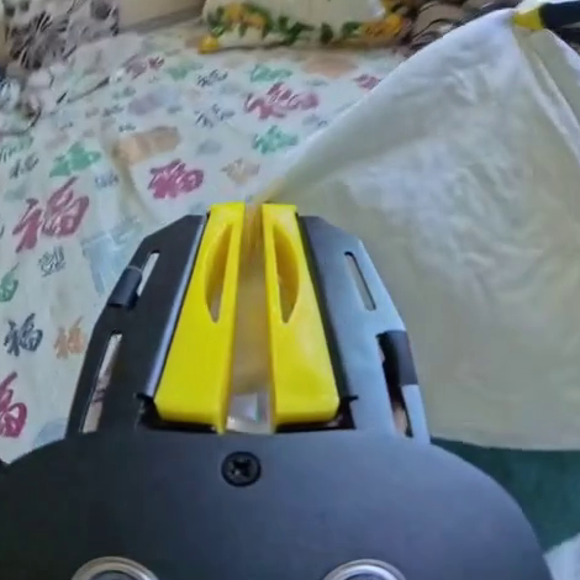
Which is closer to the camera if you compare the surface at (140, 196) and the surface at (27, 3)?
surface at (140, 196)

Compute the depth of the surface at (219, 75) in camera coordinates. Use mm. Leave out the unit.
1054

What's the camera depth reading for the surface at (82, 36), in mm? Leave out the unit.
1212

Next, the distance between the surface at (15, 452) and the surface at (82, 36). Use mm. Leave out the unit.
1831

Distance between the surface at (219, 75) and the surface at (1, 397) please
Use mm. Leave out the unit.
1162

Let me know the depth of the surface at (1, 397). Use mm. Leave out the unit.
454

Distance from the surface at (347, 72) to the surface at (27, 3), in mm? Leave out the unit.
1697

Camera distance of the surface at (347, 72), in mm? Leave out the unit.
1021

